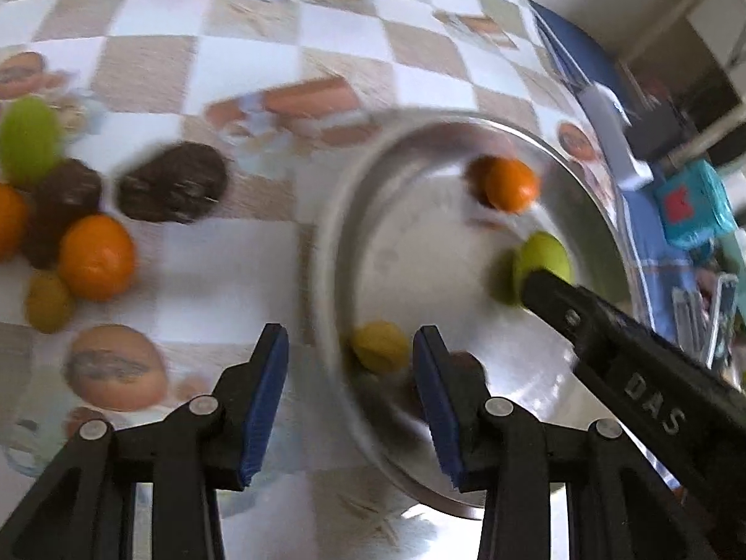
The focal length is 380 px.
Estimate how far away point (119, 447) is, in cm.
6.2
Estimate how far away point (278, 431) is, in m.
0.153
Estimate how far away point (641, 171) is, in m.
0.298
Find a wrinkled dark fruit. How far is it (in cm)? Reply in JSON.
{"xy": [177, 187], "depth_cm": 15.2}
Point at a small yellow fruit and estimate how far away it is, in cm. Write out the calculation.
Location: (379, 344)
Endpoints: (380, 321), (380, 373)
Size in pixels = 373 - 321 = 52 px
Physical size ~ 2.4 cm
Depth = focal length * physical size / size in pixels = 380 * 2.4 / 52 = 17.5 cm
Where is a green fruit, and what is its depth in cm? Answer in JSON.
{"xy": [541, 252], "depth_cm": 19.8}
